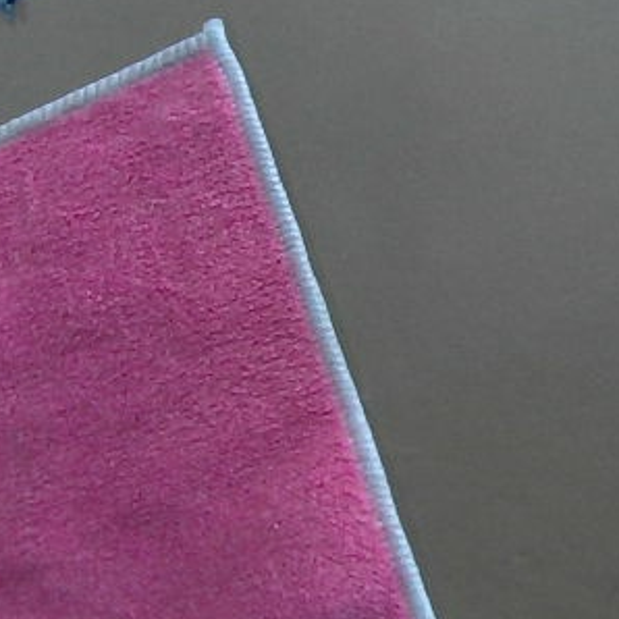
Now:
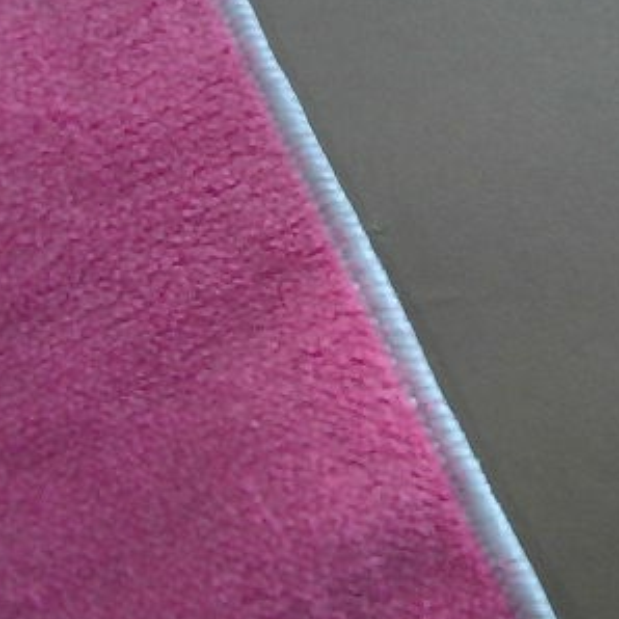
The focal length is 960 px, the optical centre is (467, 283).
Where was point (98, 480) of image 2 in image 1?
[176, 545]
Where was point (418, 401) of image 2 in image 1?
[383, 524]
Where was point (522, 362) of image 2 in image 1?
[453, 505]
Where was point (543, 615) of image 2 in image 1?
out of view
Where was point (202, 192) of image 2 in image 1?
[255, 360]
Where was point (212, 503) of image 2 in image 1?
[246, 573]
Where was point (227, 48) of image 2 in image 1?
[279, 260]
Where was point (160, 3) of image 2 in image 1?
[237, 220]
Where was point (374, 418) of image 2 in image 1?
[353, 533]
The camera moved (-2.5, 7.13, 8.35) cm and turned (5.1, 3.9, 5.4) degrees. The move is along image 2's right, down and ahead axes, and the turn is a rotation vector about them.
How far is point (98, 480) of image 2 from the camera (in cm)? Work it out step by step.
Match in image 1: (176, 545)
Lens distortion: small
Without the rotation = (176, 545) rotated by (-5.1, -3.9, -5.4) degrees = (125, 678)
Shift in y = 678 - 480 = 198 px
Pixels from centre = 678 - 283 = 395 px
Depth = (focal length * move down - pixels from centre * move ahead) / shift = (960 * 7.13 - 395 * 8.35) / 198 = (6844.8 - 3298.25) / 198 = 3546.55 / 198 = 17.9 cm
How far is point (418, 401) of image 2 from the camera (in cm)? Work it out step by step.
Match in image 1: (383, 524)
Lens distortion: small
Without the rotation = (383, 524) rotated by (-5.1, -3.9, -5.4) degrees = (342, 630)
Shift in y = 630 - 401 = 229 px
Pixels from centre = 630 - 283 = 347 px
Depth = (focal length * move down - pixels from centre * move ahead) / shift = (960 * 7.13 - 347 * 8.35) / 229 = (6844.8 - 2897.45) / 229 = 3947.35 / 229 = 17.2 cm
